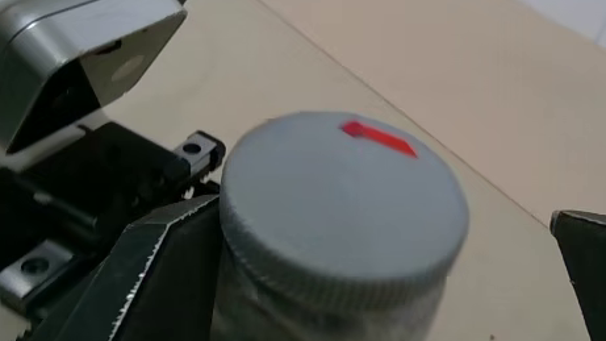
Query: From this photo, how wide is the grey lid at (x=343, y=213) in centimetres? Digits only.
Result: 4.5
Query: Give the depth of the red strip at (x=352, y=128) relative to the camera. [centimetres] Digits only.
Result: 11.1
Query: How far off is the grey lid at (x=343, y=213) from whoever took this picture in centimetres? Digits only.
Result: 9.2
